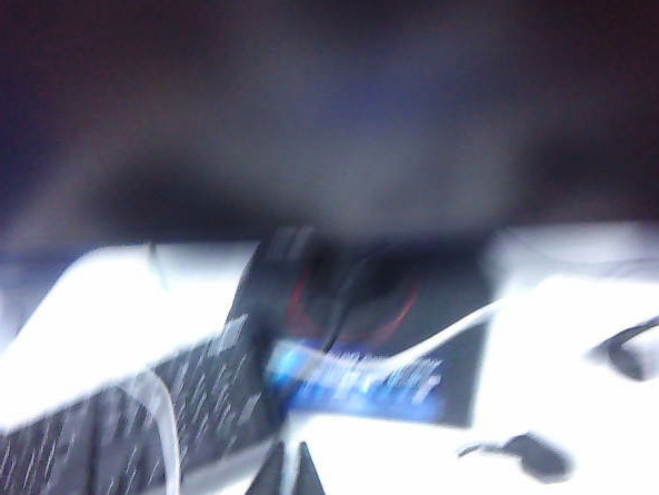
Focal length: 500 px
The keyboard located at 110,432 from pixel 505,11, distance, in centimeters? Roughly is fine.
About 43 centimeters

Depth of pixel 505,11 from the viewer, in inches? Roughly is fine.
About 9 inches

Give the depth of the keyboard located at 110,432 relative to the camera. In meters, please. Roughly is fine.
About 0.43 meters

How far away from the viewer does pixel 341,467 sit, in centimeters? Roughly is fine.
About 38 centimeters

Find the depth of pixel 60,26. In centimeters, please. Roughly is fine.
About 28 centimeters

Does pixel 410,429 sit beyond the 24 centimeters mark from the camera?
Yes

